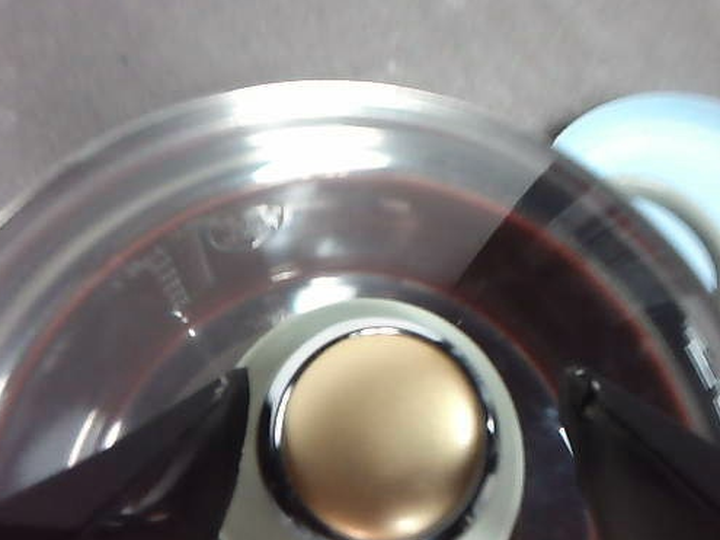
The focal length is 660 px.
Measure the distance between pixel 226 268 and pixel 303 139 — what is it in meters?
0.057

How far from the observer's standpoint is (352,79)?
40.3cm

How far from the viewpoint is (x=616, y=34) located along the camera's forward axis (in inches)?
16.94

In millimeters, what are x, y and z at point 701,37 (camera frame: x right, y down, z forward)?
(232, -158, 433)

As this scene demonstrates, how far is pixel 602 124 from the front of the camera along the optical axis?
15.11 inches

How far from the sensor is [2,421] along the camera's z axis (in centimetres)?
20.1

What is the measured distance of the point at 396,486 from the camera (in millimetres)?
123

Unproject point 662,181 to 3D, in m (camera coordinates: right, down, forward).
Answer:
(0.179, -0.053, 0.380)

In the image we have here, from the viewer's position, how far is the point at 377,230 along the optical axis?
0.796 ft

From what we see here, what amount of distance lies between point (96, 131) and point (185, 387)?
193mm

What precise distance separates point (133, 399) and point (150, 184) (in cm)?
7.7

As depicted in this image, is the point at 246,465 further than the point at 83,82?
No

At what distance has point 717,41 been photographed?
1.416 ft

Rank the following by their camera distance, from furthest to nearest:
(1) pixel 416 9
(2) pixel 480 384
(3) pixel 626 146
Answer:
(1) pixel 416 9
(3) pixel 626 146
(2) pixel 480 384

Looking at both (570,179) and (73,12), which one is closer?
(570,179)

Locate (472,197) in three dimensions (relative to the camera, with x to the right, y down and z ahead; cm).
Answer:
(3.9, -2.6, 22.8)

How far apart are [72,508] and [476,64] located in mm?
382

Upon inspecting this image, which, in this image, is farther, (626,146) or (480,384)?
(626,146)

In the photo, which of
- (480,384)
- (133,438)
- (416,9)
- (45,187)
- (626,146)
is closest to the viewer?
(133,438)

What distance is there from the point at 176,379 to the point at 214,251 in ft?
0.166

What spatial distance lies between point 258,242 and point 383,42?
0.740ft

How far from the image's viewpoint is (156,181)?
218 millimetres

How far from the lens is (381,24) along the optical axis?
0.422m
